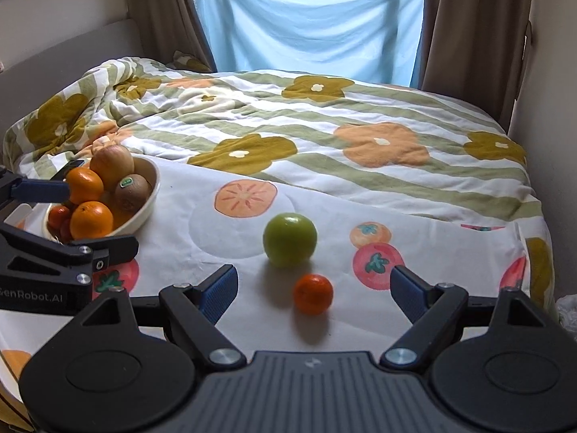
Which object, the small tangerine or the green apple, has the smaller real-world dimensions?
(A) the green apple (B) the small tangerine
(B) the small tangerine
What is the camera-frame offset (left/right, up/down, forward/back) of the cloth at (x=243, y=233) relative to the small tangerine at (x=312, y=294)?
(A) 79 millimetres to the right, 42 millimetres down, 90 millimetres forward (B) 79 millimetres to the right, 42 millimetres up, 90 millimetres forward (C) 79 millimetres to the left, 42 millimetres up, 90 millimetres forward (D) 79 millimetres to the left, 42 millimetres down, 90 millimetres forward
(C) 79 millimetres to the left, 42 millimetres up, 90 millimetres forward
The small tangerine doesn't move. Which direction in the frame, up or down, does the bowl at (x=147, y=205) have to travel to reach it?
(A) down (B) up
(A) down
